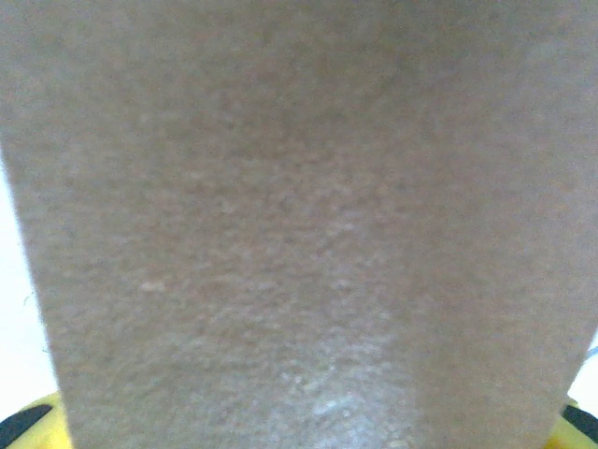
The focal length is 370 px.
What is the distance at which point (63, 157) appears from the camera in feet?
0.102

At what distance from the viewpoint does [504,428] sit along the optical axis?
0.056m

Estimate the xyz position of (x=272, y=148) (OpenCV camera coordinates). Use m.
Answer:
(-0.002, -0.007, 0.031)

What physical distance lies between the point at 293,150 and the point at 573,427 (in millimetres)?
62

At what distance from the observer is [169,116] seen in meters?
0.030

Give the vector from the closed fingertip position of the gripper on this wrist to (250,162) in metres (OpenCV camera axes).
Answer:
(-0.004, -0.041, -0.062)

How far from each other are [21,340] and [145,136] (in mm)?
247

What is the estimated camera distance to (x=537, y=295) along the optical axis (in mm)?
34

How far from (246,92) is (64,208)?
19 millimetres

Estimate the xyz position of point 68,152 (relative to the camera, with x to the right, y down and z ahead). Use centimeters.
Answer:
(-1.9, -0.6, 3.1)

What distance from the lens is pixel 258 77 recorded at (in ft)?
0.097

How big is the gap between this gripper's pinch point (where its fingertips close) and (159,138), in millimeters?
76

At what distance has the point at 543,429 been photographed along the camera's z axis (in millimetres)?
55

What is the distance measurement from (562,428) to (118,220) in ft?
0.226

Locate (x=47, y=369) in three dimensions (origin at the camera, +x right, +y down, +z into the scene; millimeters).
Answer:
(-151, 88, 223)

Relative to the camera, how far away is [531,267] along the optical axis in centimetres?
3.4

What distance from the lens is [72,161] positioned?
3.1 cm

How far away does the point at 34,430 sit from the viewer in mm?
56
